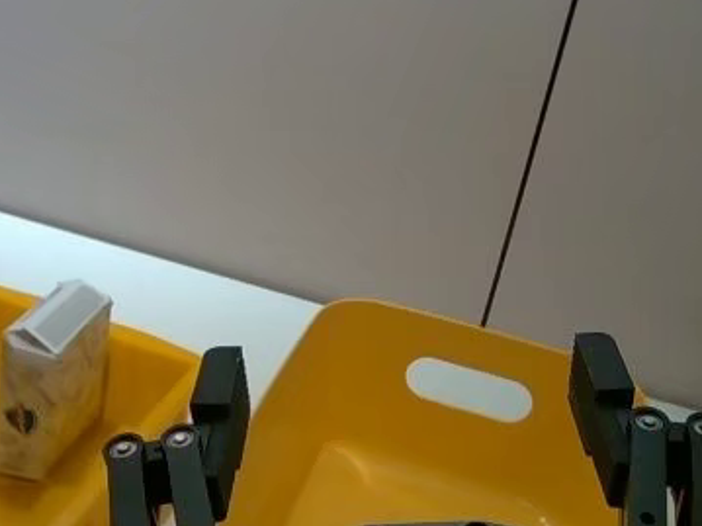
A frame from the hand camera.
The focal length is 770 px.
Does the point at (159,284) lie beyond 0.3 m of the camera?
Yes
